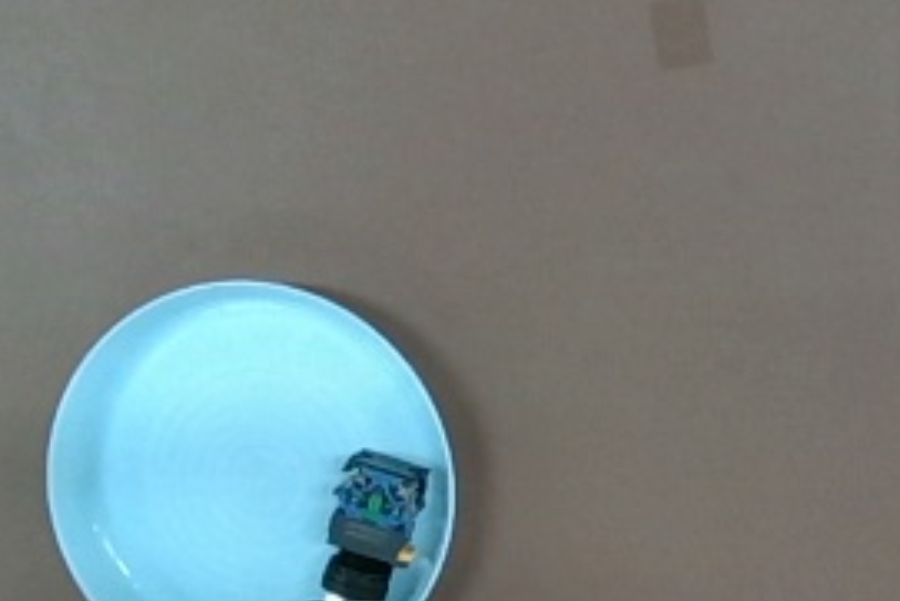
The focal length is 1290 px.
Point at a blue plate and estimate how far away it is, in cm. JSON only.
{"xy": [197, 499], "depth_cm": 58.9}
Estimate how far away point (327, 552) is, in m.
0.587
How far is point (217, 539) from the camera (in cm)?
59.1
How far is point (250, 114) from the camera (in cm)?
56.9
